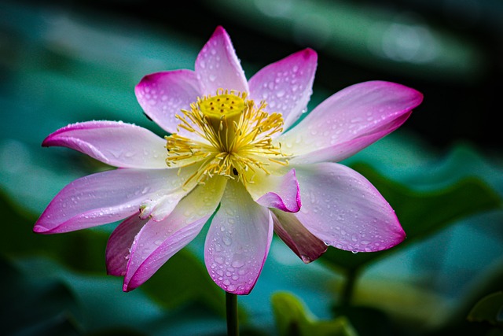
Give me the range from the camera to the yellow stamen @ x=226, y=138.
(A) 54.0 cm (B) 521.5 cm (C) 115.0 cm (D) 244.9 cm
(A)
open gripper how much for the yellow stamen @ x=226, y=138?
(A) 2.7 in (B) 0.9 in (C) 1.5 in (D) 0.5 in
(A)
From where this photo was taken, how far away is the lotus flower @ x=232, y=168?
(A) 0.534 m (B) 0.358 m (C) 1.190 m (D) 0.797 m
(A)
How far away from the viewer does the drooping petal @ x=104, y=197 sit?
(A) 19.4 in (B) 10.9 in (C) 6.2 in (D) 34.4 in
(A)
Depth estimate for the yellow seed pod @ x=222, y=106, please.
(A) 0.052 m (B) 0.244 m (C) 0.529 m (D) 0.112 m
(C)
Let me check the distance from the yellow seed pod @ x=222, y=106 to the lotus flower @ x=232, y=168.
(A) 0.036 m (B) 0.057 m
(A)
